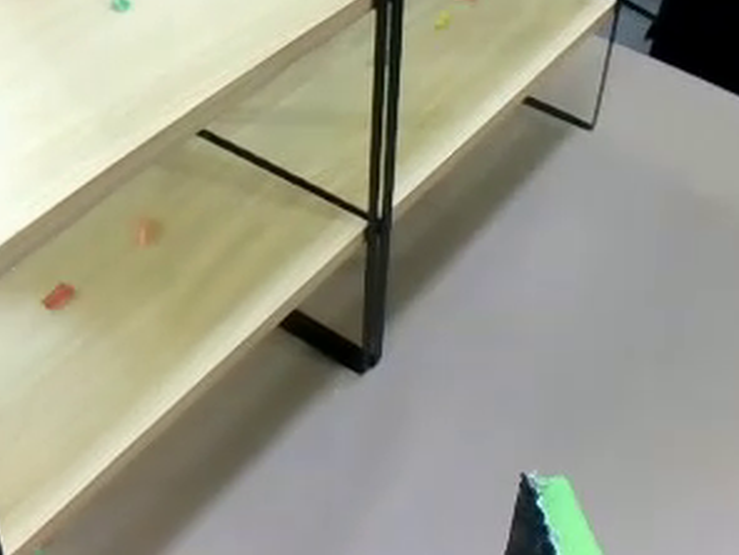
Say the depth of point x=735, y=216. Give it in centimetres. Return JSON.
Answer:
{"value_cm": 86.8}
Can you tell how far point x=203, y=173 is from the camera? Give it in centimetres. Return JSON.
Answer:
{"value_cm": 63.4}
Estimate depth: point x=53, y=301. Give it in centimetres. Return JSON.
Answer:
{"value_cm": 54.5}
Camera distance of point x=493, y=96? Give it in centimetres. Return JSON.
Answer:
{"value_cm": 71.7}
